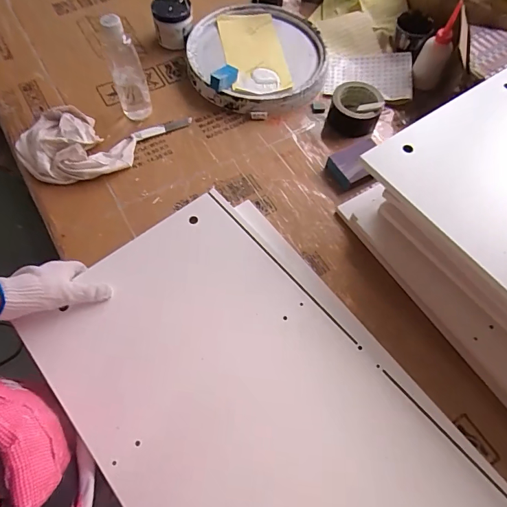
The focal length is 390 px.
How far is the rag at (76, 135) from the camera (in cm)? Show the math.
Edge pixels: (14, 145), (136, 145)
Real size ≈ 21.3 cm
Size in the image = 136 - 14 = 122 px
Depth = focal length * real size / size in the image = 390 * 21.3 / 122 = 68.1 cm
